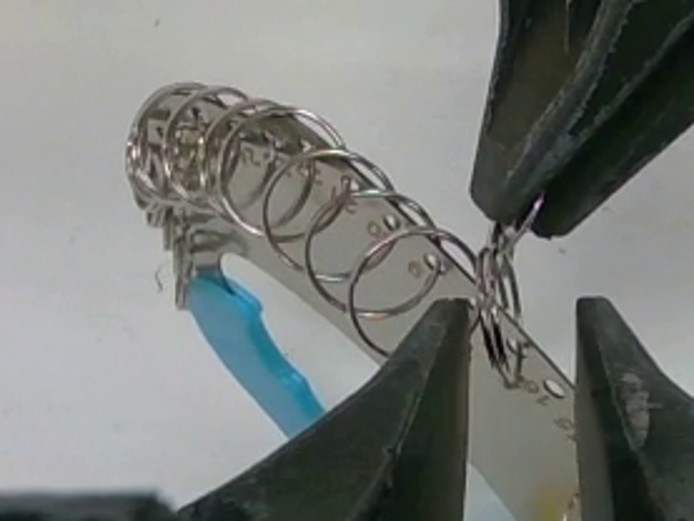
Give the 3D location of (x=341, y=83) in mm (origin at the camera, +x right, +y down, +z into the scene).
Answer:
(-1, -66, 368)

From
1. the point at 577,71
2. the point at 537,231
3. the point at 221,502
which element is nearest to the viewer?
the point at 221,502

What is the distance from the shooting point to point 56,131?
397 mm

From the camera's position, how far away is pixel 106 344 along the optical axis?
1.111 feet

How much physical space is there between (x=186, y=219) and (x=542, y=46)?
0.075 meters

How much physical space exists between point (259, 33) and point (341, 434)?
31.9 cm

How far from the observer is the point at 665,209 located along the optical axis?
0.301 m

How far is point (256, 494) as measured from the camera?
82mm

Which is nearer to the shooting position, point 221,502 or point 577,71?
point 221,502

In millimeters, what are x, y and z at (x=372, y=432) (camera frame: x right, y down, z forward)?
(3, 16, 95)

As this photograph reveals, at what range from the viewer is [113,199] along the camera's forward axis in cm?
37.1

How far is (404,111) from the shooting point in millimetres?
352

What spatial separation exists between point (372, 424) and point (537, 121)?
0.174 ft

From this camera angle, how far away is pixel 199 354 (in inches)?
12.83

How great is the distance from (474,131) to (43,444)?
6.67 inches

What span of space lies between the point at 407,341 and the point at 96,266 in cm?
25.0

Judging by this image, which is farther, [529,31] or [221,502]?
[529,31]

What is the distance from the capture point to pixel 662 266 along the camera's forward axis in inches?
11.47

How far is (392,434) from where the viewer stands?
94mm

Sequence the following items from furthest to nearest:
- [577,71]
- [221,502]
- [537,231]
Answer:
[537,231] → [577,71] → [221,502]

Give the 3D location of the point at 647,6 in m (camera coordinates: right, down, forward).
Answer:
(0.034, -0.029, 0.105)

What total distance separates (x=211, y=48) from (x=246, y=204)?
0.805 ft
